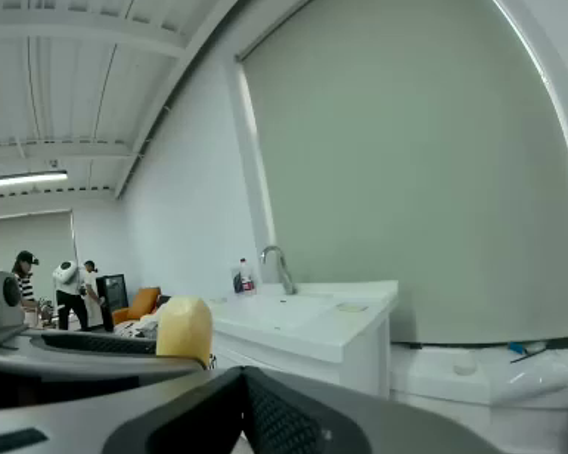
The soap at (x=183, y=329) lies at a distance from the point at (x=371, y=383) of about 0.79 m.
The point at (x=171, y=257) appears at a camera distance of 2.22 m.
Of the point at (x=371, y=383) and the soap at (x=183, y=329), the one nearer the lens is the soap at (x=183, y=329).
